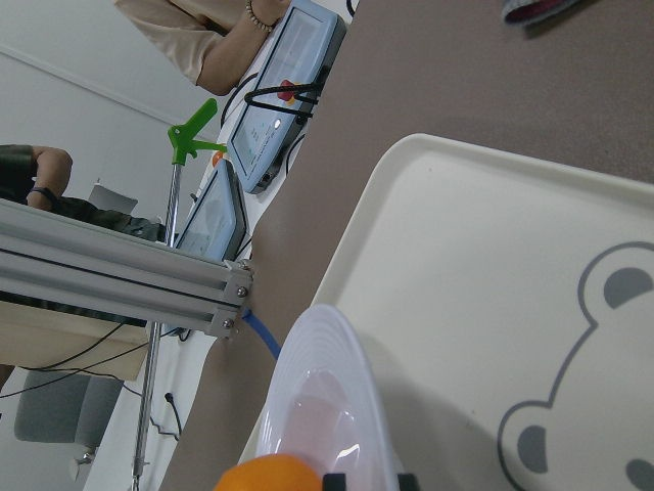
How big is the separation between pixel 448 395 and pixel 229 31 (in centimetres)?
106.2

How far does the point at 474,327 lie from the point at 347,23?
511 millimetres

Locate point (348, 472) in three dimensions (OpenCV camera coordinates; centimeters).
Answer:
(0.9, 9.8, 20.2)

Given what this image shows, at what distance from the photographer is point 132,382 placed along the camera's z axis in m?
1.048

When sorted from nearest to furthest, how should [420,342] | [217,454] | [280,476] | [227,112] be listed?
[280,476] < [420,342] < [217,454] < [227,112]

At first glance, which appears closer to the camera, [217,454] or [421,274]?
[421,274]

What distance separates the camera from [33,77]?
72.40 inches

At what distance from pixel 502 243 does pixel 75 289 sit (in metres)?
0.321

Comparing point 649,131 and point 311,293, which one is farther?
point 311,293

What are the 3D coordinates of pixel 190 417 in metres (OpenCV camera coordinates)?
(-0.139, 0.177, 0.479)

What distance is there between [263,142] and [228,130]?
315 mm

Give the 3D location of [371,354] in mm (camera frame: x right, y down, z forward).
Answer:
(26, 65, 276)

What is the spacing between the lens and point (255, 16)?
100.8 cm

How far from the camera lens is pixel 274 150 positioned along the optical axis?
0.696 meters

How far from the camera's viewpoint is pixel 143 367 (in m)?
1.008

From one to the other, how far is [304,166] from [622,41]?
27.6cm

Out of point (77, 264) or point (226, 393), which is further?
point (226, 393)

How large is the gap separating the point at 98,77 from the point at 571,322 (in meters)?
2.145

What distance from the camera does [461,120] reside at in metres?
0.277

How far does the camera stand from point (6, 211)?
0.340 metres

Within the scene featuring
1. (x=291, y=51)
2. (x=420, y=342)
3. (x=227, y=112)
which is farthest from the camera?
(x=227, y=112)

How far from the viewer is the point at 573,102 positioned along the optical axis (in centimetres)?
21.7

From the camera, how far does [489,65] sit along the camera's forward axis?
270mm
